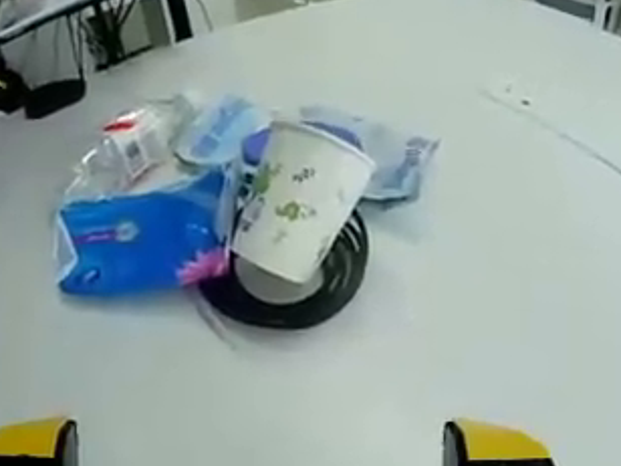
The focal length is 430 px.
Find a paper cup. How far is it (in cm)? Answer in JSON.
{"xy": [311, 178], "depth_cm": 22.6}
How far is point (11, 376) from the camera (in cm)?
24.5
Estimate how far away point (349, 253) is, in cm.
26.4
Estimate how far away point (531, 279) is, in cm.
24.2
